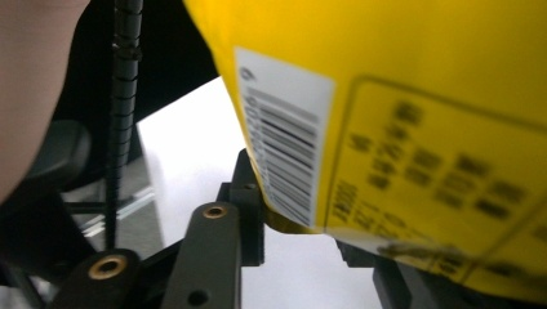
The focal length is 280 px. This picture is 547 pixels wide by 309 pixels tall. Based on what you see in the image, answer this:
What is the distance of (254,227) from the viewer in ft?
0.27

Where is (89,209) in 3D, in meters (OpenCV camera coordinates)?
(-0.760, 0.225, 1.157)

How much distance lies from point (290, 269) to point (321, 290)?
0.085ft

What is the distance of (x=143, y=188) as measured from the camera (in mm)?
1231

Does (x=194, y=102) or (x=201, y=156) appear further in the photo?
(x=194, y=102)

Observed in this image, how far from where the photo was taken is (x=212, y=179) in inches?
10.99

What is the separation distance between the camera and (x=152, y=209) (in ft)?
3.82

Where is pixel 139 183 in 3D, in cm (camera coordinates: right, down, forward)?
(-59.9, 12.8, 126.3)

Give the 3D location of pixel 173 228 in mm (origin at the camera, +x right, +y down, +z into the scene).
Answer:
(-90, 67, 256)

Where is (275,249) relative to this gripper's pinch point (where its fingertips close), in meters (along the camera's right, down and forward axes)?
(-0.007, 0.063, 0.099)

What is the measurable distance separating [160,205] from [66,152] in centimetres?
9.4

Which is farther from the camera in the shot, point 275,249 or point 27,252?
point 27,252

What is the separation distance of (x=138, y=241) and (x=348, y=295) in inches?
43.45

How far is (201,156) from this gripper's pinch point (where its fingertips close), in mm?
211

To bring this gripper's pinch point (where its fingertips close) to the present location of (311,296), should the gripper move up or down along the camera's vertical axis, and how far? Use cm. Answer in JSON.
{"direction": "down", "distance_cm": 8.4}

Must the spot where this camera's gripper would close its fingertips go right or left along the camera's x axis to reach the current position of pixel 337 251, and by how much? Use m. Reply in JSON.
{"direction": "right", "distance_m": 0.036}

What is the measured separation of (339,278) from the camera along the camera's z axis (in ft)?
0.60

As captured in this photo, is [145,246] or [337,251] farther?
[145,246]

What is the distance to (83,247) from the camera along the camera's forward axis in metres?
0.31

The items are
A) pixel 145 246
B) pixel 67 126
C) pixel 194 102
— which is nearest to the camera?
pixel 67 126

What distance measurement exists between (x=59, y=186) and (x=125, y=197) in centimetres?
110.7

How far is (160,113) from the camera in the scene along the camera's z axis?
1.265ft

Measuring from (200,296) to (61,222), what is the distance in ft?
1.02

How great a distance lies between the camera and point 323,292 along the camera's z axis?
0.595 ft

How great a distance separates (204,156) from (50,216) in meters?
0.16

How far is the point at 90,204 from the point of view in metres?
1.17

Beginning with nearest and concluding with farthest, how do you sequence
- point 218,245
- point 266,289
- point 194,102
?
point 218,245 → point 266,289 → point 194,102
